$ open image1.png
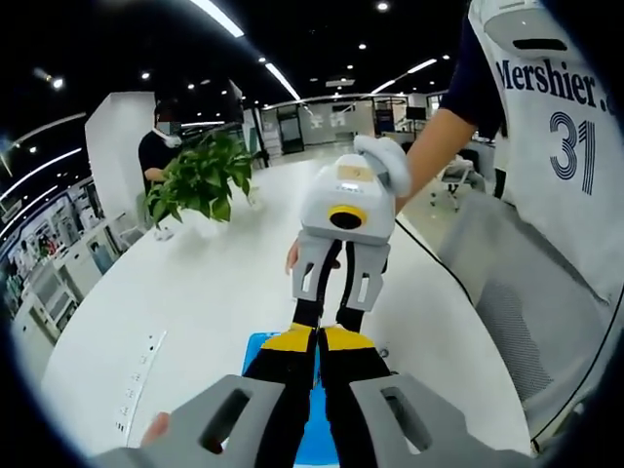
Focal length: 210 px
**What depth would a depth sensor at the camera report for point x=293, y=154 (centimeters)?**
560.8

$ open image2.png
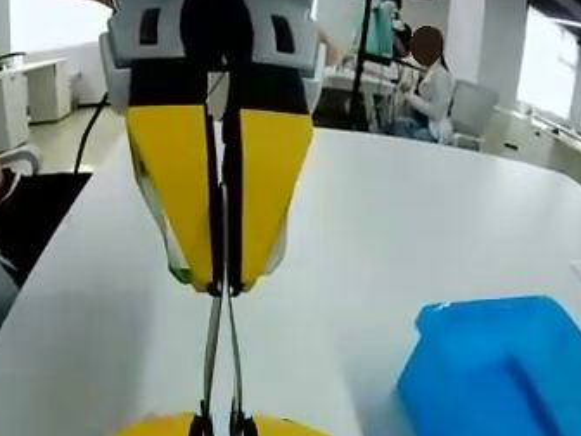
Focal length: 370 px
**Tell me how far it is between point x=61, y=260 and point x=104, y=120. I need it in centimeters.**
376.6

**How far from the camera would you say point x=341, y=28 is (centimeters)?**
378.9

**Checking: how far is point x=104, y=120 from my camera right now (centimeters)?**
339.5

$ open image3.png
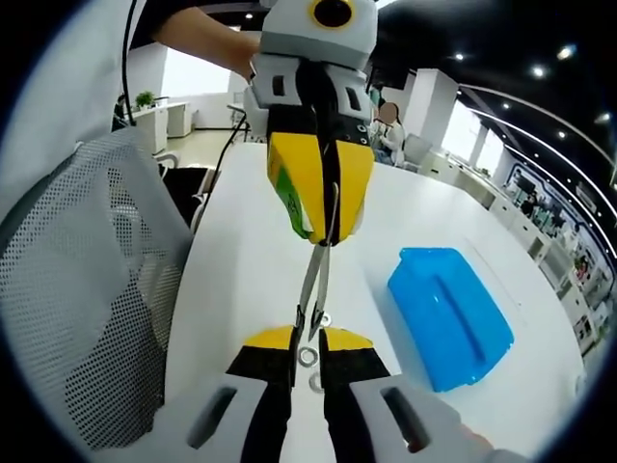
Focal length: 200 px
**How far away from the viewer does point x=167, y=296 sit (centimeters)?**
17.7

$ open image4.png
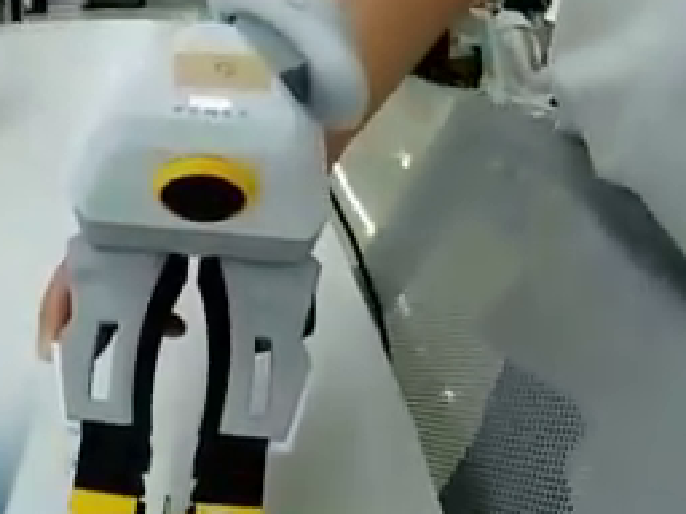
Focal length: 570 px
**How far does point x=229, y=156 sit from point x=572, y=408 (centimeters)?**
24.3

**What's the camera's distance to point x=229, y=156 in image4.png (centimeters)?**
13.8

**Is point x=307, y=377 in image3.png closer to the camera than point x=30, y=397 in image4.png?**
yep

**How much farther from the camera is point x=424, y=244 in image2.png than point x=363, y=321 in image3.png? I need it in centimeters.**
14.9

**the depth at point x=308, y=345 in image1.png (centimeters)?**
9.3

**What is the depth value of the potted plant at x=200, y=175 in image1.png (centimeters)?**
48.0

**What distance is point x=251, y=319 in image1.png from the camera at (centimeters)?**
32.8

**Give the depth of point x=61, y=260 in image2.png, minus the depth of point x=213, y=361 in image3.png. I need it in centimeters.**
10.9

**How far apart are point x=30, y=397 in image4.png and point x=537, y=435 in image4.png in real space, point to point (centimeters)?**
27.9

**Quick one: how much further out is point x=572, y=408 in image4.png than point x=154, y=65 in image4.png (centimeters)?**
15.3

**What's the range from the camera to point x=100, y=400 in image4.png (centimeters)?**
15.9

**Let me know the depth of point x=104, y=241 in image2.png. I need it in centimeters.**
26.8

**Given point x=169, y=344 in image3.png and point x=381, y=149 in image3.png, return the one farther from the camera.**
point x=381, y=149 in image3.png

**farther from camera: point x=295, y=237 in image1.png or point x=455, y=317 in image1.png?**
point x=295, y=237 in image1.png

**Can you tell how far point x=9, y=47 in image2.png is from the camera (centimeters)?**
313.6

